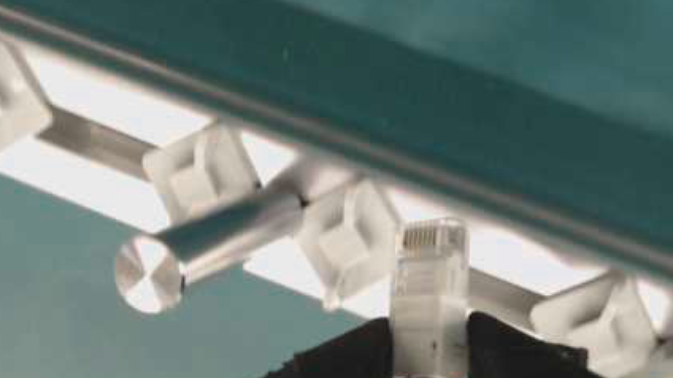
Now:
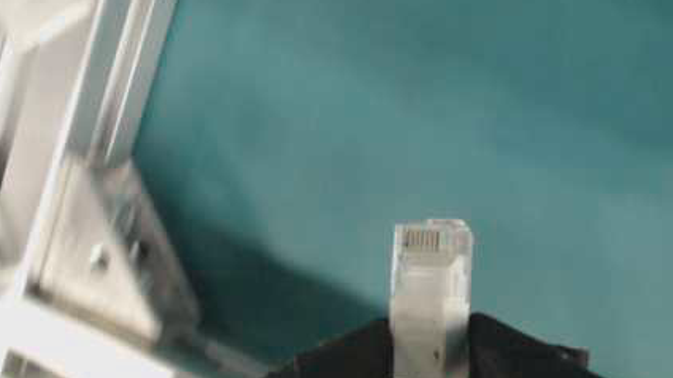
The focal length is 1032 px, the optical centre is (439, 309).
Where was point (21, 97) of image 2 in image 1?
out of view
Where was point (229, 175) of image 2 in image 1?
out of view
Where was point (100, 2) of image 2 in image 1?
out of view
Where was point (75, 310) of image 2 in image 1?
out of view
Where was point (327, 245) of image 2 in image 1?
out of view
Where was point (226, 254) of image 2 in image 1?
out of view
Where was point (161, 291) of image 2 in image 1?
out of view
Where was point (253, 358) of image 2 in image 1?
out of view
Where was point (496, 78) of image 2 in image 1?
out of view
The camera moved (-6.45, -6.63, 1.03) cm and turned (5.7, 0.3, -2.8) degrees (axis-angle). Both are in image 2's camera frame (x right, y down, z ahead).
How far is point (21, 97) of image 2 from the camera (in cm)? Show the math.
Match in image 1: out of view, so can't triangulate
Estimated depth ≈ 21.0 cm
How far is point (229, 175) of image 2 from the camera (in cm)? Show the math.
Match in image 1: out of view, so can't triangulate
Estimated depth ≈ 23.3 cm
